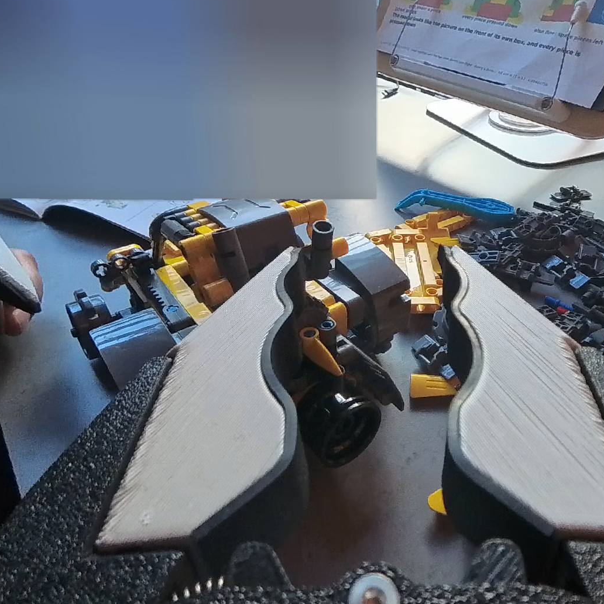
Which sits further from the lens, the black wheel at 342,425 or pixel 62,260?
Pixel 62,260.
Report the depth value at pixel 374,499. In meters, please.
0.193 meters.
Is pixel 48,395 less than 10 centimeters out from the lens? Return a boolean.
False
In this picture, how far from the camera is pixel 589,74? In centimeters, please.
37.2 centimeters.
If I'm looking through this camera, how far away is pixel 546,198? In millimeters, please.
402 millimeters.
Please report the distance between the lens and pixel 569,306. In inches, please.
10.7 inches.
